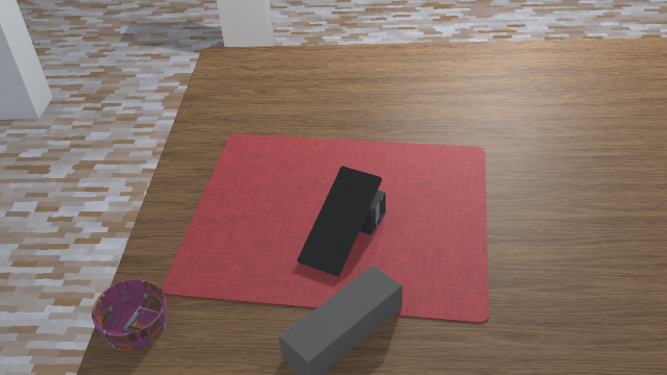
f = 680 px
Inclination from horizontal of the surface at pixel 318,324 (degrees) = 0°
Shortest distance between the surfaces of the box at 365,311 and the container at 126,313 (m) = 0.155m
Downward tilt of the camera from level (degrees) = 41°
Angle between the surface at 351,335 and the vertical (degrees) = 0°
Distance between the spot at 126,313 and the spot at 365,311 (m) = 0.311m
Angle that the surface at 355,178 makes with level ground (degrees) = 24°
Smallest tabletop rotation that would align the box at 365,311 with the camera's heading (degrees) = 49°
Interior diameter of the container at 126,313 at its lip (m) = 0.085m
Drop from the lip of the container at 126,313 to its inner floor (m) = 0.031m
